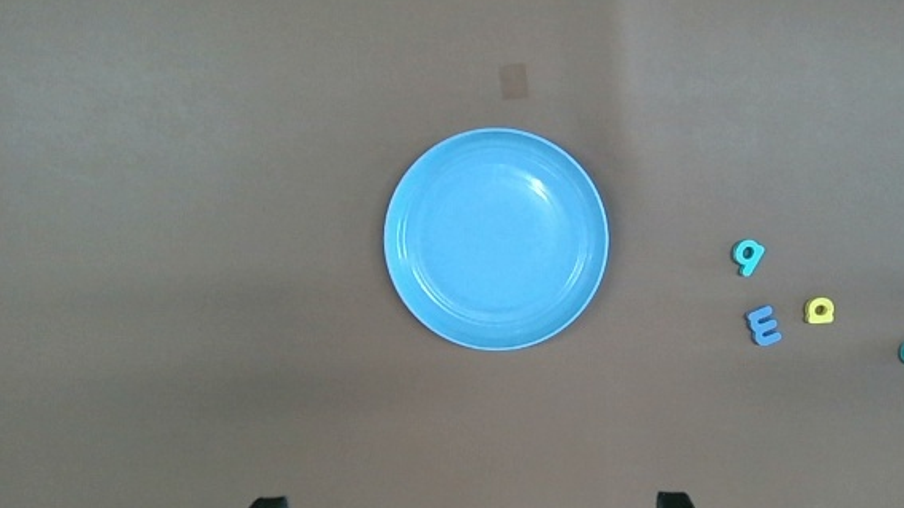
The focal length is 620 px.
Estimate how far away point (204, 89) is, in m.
0.543
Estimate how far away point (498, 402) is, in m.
0.594
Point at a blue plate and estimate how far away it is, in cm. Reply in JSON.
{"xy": [498, 230], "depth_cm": 56.5}
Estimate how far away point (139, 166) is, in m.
0.551
